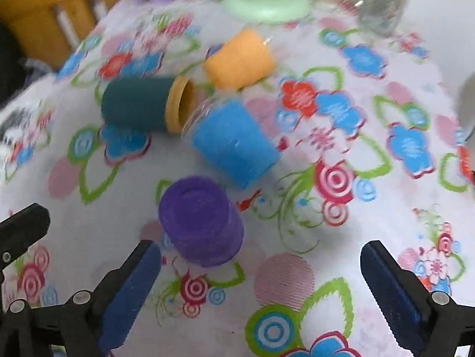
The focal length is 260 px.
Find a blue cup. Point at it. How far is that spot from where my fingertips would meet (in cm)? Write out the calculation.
Where the fingertips would meet: pixel (262, 242), depth ≈ 12.9 cm
Blue cup: pixel (221, 131), depth ≈ 23.1 cm
Forward = object depth − fingertip depth = 23.1 − 12.9 = 10.2 cm
Right of the fingertips ≈ -3.7 cm
Down from the fingertips ≈ -7.2 cm
Straight-line distance = √(forward² + right² + down²) = √(10.2² + (-3.7)² + (-7.2)²) = 13.0 cm
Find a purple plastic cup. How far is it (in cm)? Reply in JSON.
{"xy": [200, 220], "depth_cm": 17.7}
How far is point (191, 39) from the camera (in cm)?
38.6
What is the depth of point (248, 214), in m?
0.263
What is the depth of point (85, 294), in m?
0.065
